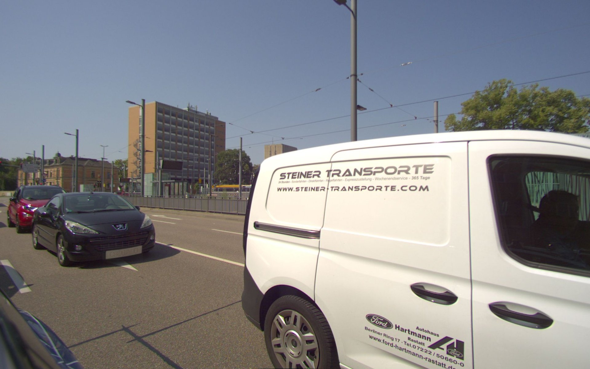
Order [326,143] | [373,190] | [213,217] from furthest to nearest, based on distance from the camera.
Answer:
[213,217] > [326,143] > [373,190]

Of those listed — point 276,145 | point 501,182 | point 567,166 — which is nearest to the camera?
point 567,166

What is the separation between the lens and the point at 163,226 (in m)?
12.9

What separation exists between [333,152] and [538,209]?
122 centimetres

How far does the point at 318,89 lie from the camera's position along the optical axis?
7.57 ft

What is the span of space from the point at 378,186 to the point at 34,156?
76.0 m

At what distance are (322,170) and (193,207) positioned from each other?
18458mm

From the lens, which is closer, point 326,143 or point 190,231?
point 326,143

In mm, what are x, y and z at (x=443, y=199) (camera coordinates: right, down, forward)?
(786, 79, 1571)

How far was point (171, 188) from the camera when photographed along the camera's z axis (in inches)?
1733

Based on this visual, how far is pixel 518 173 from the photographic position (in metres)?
1.46

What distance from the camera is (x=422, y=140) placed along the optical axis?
183cm

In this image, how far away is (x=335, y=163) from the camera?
2.21 meters

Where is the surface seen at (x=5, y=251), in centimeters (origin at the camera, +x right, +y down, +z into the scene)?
(-687, 160, 738)

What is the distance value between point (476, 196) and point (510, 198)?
142 mm

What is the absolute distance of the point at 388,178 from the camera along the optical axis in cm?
182

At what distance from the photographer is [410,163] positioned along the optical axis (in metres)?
1.78

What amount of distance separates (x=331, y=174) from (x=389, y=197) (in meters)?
0.53

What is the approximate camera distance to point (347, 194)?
6.43 feet

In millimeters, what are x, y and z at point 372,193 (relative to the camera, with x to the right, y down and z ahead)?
(494, 57, 1842)

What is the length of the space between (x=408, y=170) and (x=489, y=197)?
0.44 meters

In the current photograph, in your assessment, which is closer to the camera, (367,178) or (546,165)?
(546,165)

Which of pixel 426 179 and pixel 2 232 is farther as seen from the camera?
pixel 2 232
